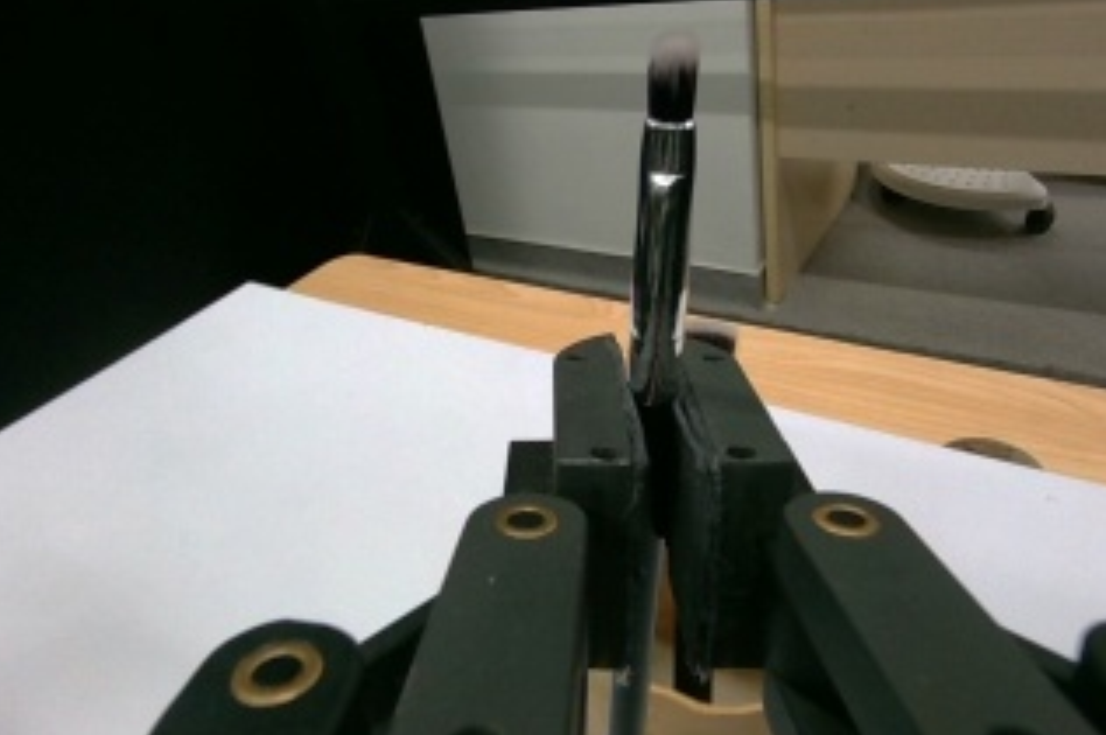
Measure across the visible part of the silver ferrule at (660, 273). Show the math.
Real size ≈ 3.4 cm
Edges: (650, 404), (672, 125)
Apparent size = √((672 - 650)² + (404 - 125)²) = 280 px
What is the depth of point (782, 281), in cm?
158.6
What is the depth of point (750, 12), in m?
1.297
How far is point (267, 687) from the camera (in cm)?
5.5
